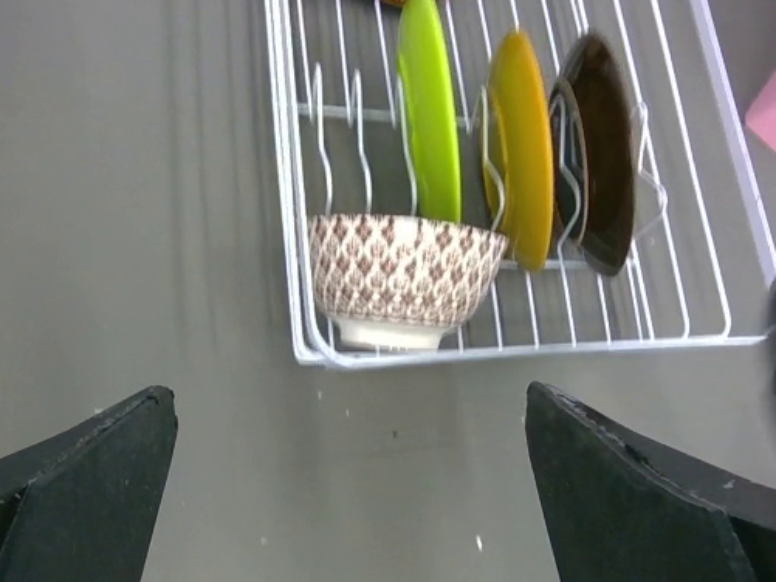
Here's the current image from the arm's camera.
- Please say if the plate seen at (423, 61) is on the left or right of the tool. Use a full sentence.
- The side of the gripper that the plate seen at (423, 61) is on is the right.
- The beige bowl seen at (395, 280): nearer than 70 millimeters to the end effector's fingertips? (Y/N)
- N
- what is distance of the plate seen at (423, 61) to the camera
Use a full sentence.
- The scene depth at the plate seen at (423, 61) is 315 millimeters.
